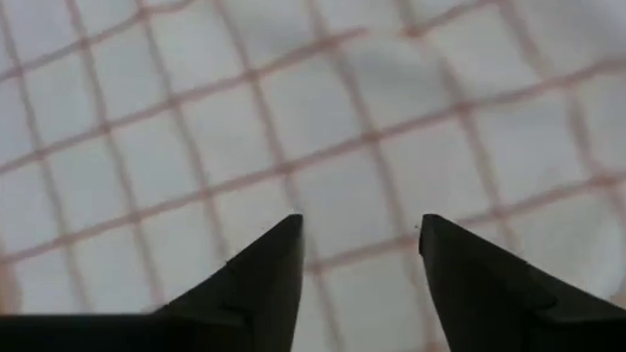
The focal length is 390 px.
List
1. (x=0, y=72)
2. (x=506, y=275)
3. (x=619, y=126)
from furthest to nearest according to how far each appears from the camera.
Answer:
(x=0, y=72)
(x=619, y=126)
(x=506, y=275)

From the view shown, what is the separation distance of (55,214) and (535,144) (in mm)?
317

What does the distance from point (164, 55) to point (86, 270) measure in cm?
15.6

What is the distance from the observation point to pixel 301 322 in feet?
0.79

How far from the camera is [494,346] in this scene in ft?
0.23

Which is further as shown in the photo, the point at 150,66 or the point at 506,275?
the point at 150,66

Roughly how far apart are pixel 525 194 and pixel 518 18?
0.10 metres

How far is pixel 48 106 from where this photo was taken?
11.03 inches

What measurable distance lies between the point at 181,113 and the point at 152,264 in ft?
0.34

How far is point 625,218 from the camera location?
20.3 centimetres

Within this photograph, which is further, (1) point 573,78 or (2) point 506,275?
(1) point 573,78

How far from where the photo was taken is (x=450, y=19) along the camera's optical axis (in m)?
0.22

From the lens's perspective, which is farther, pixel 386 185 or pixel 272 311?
pixel 386 185

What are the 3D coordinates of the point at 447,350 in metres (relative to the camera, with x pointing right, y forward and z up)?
(0.079, 0.222, -0.101)

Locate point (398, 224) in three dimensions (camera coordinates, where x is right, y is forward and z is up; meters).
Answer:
(0.051, 0.229, -0.028)

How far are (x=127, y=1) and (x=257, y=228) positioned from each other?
17.8 cm

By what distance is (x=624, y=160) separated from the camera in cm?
20.6

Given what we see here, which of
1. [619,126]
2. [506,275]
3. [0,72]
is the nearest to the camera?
[506,275]

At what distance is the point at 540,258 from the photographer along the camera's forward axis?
212 mm

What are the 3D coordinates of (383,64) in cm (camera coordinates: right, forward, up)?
(4.2, 23.0, 6.7)

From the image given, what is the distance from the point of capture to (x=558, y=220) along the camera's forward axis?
0.686 ft

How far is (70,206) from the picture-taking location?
0.907 ft

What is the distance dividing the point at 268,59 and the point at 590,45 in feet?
0.62
